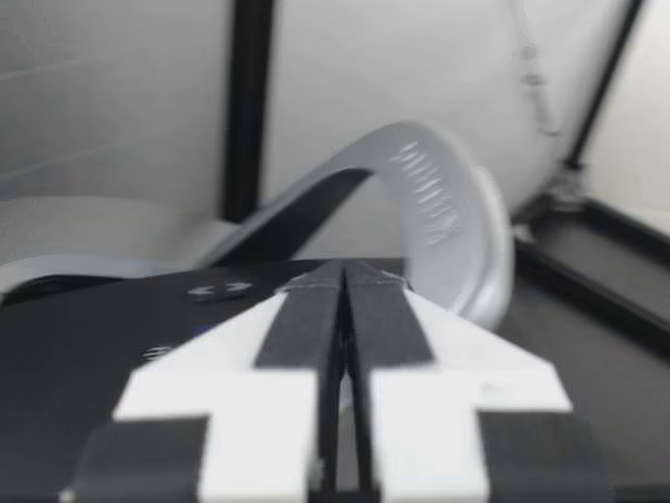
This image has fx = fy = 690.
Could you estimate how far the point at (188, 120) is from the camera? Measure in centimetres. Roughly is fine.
38 cm
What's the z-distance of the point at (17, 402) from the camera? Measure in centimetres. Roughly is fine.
19 cm
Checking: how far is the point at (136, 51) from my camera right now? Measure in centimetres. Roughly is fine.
34 cm
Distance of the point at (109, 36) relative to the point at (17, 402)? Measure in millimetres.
199 mm
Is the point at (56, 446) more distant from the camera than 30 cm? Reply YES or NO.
NO
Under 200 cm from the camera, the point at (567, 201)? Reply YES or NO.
YES
